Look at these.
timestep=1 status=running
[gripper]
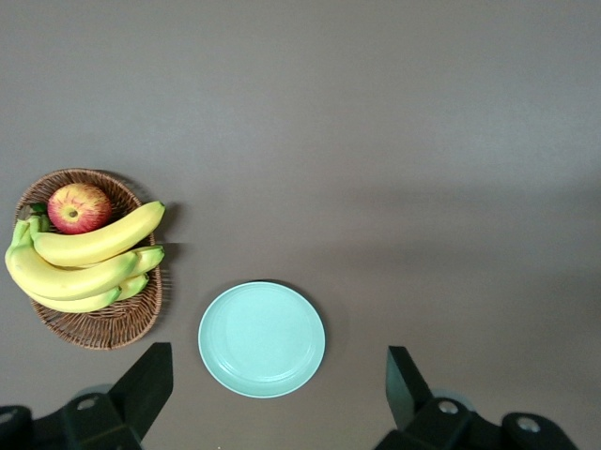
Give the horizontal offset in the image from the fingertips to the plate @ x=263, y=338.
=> left by 2.2 inches
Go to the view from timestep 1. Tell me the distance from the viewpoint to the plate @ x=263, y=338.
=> 23.2 inches
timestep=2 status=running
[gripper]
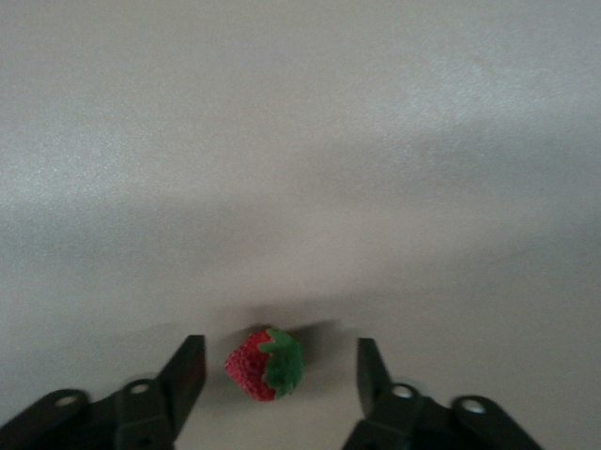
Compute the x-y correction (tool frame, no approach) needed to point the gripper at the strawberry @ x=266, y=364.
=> left by 0.2 inches, up by 0.2 inches
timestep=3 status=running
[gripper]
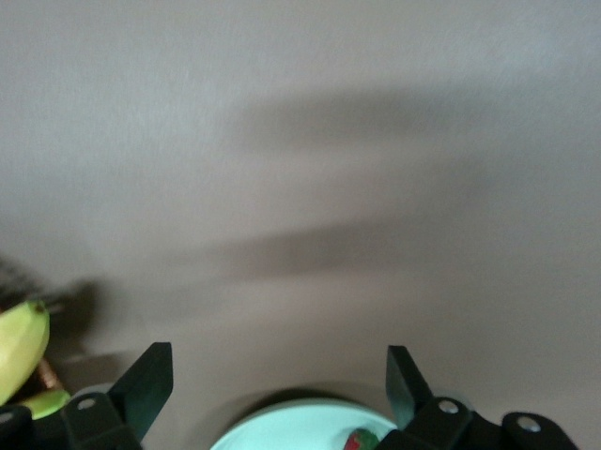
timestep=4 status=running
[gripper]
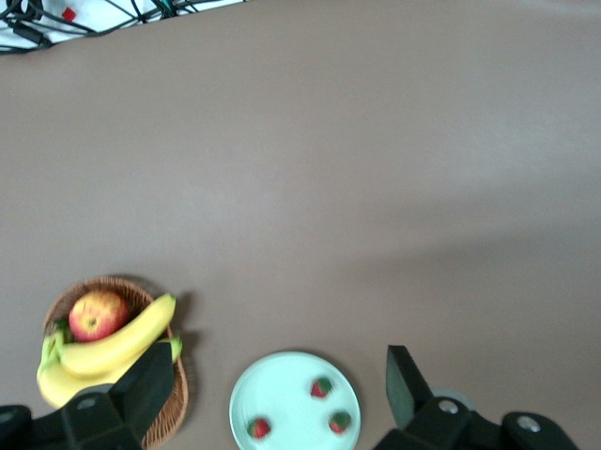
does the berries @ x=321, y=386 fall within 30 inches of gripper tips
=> yes
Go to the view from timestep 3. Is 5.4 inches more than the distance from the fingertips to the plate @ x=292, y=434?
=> no
